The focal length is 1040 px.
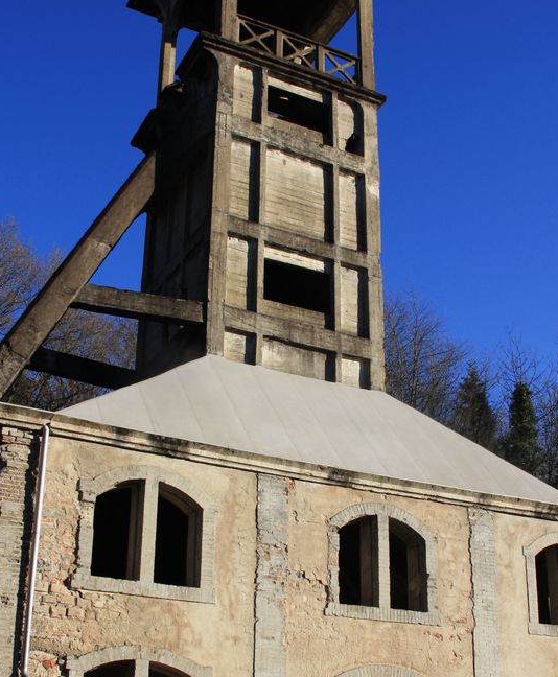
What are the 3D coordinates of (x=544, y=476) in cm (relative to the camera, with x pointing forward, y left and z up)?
(3636, -933, -486)

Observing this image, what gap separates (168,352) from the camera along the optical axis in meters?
21.7

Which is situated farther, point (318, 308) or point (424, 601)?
point (318, 308)

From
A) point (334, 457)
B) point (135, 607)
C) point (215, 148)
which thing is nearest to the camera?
point (135, 607)

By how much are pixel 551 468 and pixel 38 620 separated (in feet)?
85.2

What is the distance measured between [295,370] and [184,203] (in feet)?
15.9

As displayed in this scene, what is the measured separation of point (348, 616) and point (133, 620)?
351 centimetres

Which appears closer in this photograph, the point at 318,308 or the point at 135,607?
the point at 135,607

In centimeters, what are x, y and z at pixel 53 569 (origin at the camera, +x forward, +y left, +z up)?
(1452, 312, -321)

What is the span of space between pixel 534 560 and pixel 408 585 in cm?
245

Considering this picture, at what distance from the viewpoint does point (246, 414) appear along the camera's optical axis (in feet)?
58.9

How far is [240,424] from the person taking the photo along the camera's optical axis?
17464mm

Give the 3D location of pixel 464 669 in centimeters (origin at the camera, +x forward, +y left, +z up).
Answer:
(1675, -300, -534)

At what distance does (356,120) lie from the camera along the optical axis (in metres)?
24.1

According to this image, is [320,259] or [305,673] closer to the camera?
[305,673]

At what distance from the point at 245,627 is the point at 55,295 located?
7.53 metres

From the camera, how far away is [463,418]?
39.0 meters

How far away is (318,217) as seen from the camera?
892 inches

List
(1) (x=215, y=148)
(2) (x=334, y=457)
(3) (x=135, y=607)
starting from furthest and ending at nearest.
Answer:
1. (1) (x=215, y=148)
2. (2) (x=334, y=457)
3. (3) (x=135, y=607)

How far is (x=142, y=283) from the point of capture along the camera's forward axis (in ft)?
80.2

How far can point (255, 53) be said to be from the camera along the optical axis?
22.8 metres

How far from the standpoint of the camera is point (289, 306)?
70.4 ft

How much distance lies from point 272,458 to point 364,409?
4043 mm
